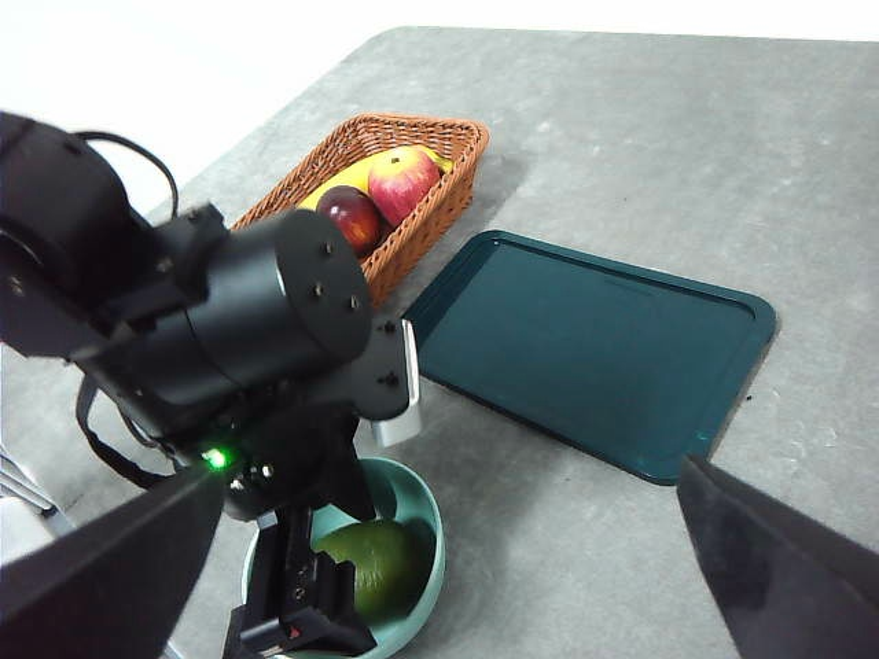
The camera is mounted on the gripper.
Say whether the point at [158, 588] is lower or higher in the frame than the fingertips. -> Lower.
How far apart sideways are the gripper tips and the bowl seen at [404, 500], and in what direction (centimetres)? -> Left 2.9 centimetres.
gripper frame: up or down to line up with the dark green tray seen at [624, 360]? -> Down.
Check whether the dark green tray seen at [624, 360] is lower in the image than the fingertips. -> No.
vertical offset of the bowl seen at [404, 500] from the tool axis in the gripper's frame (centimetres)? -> Down 16.9 centimetres.
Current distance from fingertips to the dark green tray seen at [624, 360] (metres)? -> Around 0.347 metres.
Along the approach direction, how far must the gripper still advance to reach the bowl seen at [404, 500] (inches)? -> Around 8.6 inches.
